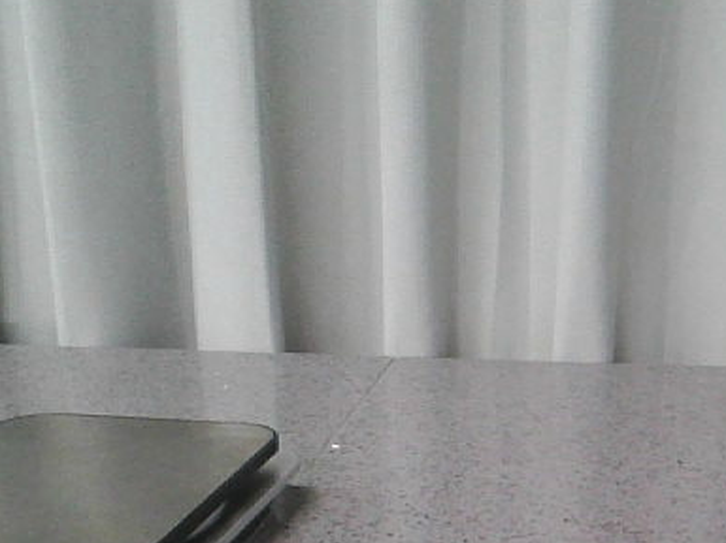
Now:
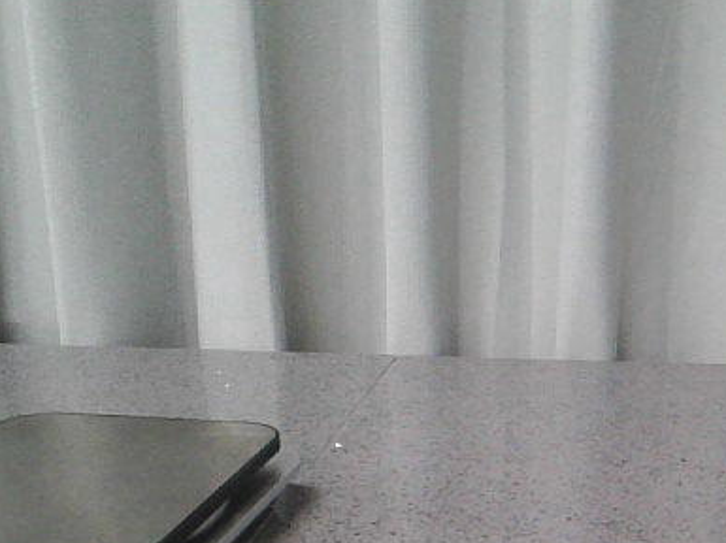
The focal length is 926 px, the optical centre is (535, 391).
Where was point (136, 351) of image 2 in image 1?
[135, 352]
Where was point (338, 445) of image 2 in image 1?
[336, 446]
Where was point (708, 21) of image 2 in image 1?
[705, 24]
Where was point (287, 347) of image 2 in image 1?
[285, 348]
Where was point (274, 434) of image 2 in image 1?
[272, 435]
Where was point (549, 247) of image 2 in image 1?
[547, 249]
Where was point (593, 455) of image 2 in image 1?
[590, 456]
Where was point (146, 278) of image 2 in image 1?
[144, 279]
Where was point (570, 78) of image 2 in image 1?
[568, 80]
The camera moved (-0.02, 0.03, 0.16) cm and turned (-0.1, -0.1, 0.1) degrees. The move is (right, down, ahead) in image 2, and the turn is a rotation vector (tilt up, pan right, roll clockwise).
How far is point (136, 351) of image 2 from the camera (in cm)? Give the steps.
Same point in image 1: (135, 352)
Lens distortion: small
Corrected for the turn = (135, 352) rotated by (0.1, 0.1, -0.1) degrees = (137, 351)
Shift in x = 137 - 136 = 1 px, too small to triangulate
Estimated depth: about 71.9 cm
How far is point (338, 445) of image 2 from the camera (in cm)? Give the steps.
Same point in image 1: (336, 446)
Lens distortion: small
Corrected for the turn = (336, 446) rotated by (0.1, 0.1, -0.1) degrees = (338, 445)
Shift in x = 338 - 338 = 0 px, too small to triangulate
Estimated depth: about 53.5 cm
